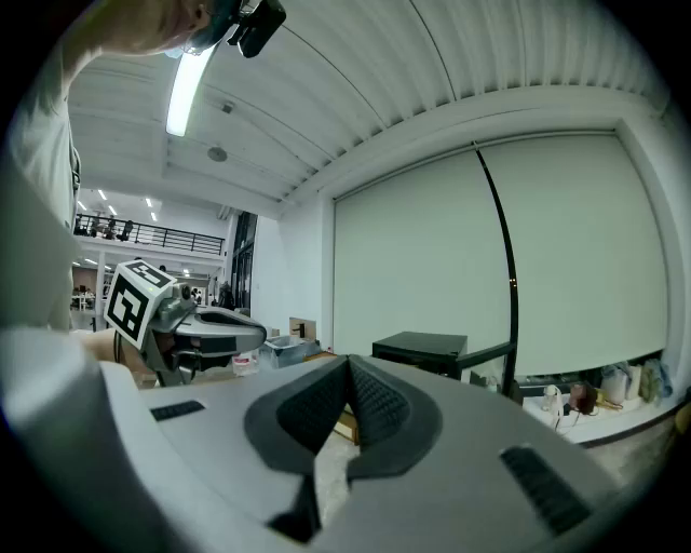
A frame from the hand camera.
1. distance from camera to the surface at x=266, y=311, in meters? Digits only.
2.833
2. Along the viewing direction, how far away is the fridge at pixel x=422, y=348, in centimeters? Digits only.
63.4
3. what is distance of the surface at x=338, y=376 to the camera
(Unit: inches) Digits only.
3.8
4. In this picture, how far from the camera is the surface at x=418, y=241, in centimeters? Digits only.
143.8
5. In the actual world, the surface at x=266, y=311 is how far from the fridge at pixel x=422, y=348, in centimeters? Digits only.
290.5
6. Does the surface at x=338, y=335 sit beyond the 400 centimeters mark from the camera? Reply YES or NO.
NO
